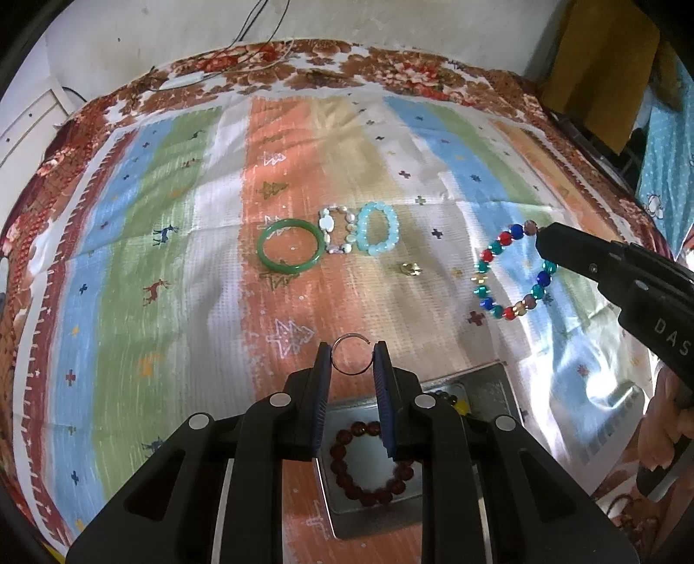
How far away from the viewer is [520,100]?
2.326ft

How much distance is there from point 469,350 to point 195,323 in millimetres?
266

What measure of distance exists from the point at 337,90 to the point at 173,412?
2.275 feet

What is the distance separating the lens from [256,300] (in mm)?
241

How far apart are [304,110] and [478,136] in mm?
402

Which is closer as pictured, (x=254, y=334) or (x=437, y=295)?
(x=254, y=334)

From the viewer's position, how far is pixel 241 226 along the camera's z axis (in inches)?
11.27

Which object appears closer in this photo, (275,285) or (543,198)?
(275,285)

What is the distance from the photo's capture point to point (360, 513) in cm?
15.4

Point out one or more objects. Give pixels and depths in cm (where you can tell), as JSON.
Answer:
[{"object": "multicolored bead bracelet", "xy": [512, 270]}, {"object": "thin ring", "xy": [351, 347]}, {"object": "tray", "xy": [485, 382], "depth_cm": 18.0}]

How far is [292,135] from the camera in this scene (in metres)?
0.395

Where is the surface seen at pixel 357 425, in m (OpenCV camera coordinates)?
(0.004, 0.112, 0.194)

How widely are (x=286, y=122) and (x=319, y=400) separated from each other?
1.600 ft

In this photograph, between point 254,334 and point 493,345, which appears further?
point 493,345

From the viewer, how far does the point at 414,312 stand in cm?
25.8

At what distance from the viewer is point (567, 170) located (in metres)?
0.566

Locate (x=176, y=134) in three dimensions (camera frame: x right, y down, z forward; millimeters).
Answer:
(-347, -300, 379)

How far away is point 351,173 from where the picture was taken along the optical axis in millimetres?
353
